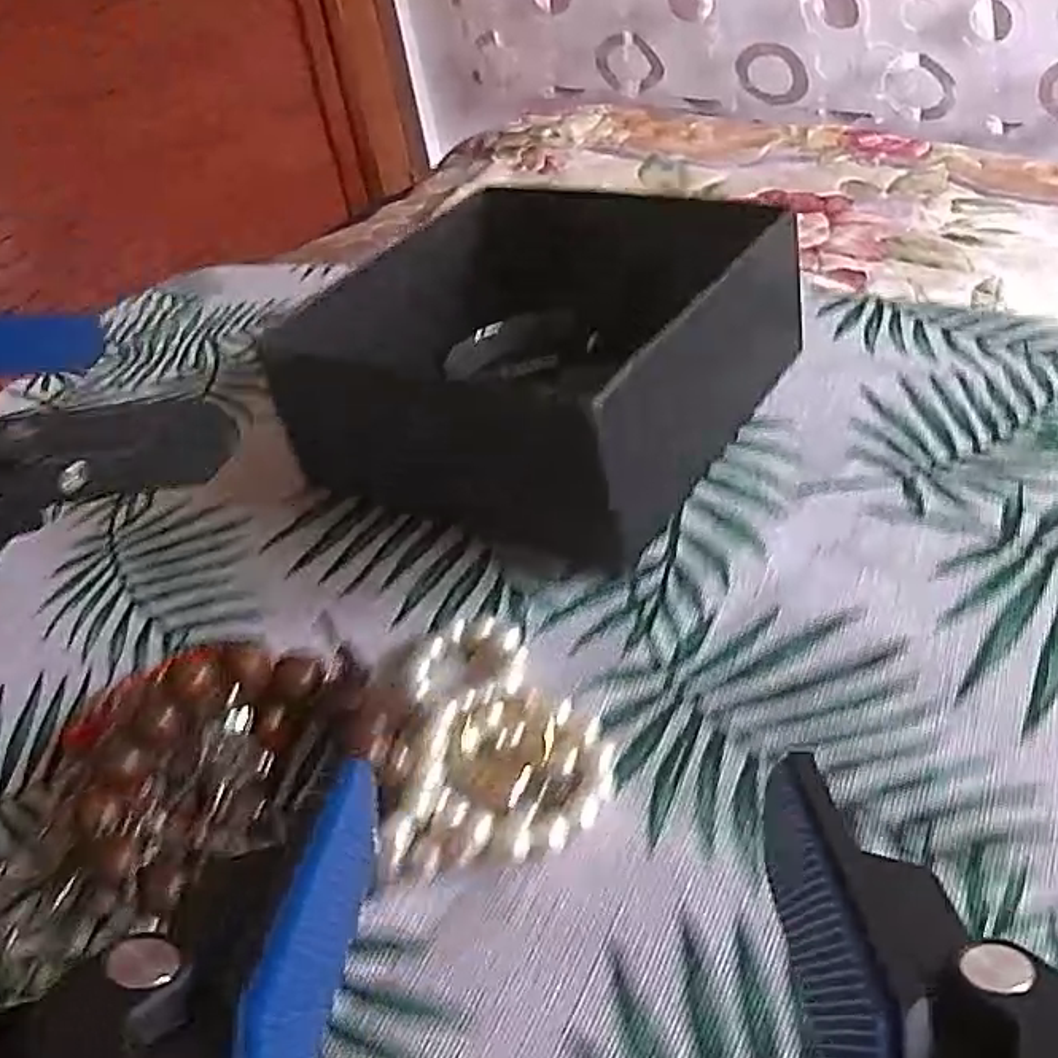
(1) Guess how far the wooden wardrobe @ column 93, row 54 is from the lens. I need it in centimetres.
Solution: Approximately 94.9 centimetres.
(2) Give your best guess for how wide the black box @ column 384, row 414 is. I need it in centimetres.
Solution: Approximately 15.9 centimetres.
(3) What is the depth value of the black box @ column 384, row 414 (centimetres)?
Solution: Approximately 27.7 centimetres.
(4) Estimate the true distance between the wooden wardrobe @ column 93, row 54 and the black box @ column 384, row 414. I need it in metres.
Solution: Approximately 0.993 metres.
